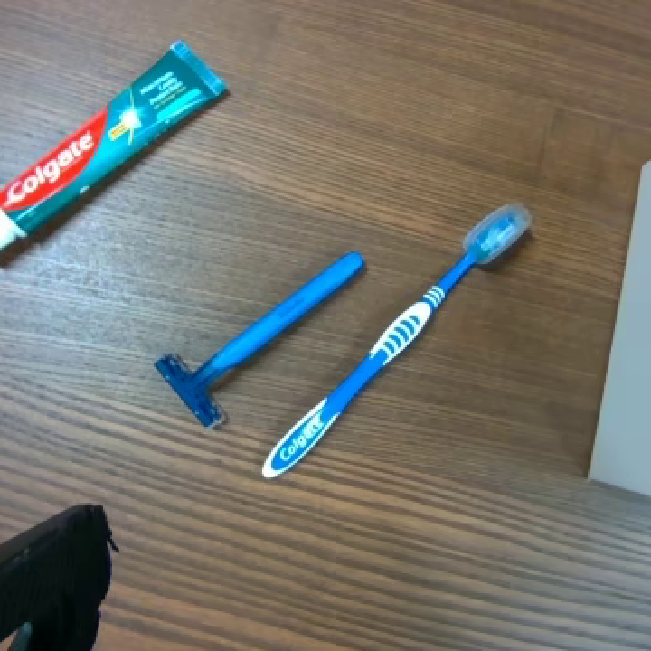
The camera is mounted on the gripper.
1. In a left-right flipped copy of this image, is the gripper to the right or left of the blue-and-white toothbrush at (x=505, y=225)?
Right
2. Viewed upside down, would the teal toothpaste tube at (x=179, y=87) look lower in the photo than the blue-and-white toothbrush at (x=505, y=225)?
Yes
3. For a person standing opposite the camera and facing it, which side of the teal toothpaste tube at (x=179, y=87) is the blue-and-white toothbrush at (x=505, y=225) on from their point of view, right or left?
Left
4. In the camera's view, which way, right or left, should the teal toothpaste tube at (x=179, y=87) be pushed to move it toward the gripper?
Right
